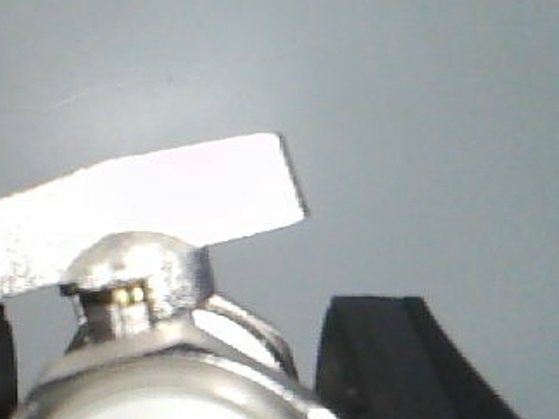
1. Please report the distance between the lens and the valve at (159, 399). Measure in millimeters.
119
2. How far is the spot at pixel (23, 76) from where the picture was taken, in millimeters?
1341
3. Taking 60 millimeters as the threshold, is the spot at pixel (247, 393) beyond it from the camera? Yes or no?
yes
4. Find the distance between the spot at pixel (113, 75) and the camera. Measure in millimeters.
1363
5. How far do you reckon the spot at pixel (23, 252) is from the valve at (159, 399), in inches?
3.5
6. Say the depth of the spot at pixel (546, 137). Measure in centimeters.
140.1
